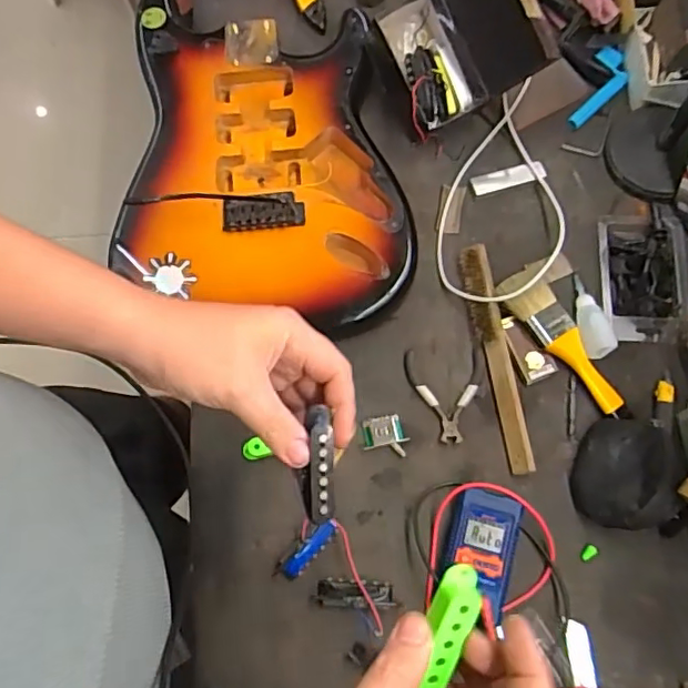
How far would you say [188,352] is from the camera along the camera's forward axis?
1.207 ft

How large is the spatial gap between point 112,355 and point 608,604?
1.552 feet

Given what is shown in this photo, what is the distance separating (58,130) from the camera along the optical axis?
2117mm

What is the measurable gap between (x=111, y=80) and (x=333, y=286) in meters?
1.696

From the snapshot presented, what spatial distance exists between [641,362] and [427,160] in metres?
0.315

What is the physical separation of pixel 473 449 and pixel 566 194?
0.989 feet

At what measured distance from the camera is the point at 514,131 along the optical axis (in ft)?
2.282

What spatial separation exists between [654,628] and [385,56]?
625mm

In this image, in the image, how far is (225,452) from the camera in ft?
1.999

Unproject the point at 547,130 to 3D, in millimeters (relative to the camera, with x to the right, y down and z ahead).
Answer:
(232, -244, 705)

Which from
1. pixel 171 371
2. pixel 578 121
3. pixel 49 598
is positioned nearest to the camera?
pixel 49 598

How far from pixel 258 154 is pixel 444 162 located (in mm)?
207

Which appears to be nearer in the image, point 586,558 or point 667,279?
point 586,558

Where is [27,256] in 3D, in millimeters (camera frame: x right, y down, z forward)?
(-186, -51, 362)

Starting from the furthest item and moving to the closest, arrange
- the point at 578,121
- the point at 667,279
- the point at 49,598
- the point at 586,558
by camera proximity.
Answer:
the point at 578,121, the point at 667,279, the point at 586,558, the point at 49,598

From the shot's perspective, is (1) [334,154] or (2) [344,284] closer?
(2) [344,284]

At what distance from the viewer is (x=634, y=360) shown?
609 mm

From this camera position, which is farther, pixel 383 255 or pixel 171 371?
pixel 383 255

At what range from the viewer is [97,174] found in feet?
7.147

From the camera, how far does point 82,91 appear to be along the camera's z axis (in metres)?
2.002

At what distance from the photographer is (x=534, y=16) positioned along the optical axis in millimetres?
573

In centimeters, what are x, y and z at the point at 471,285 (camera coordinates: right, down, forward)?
(13.1, -6.0, 63.8)

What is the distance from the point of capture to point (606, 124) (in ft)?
2.302
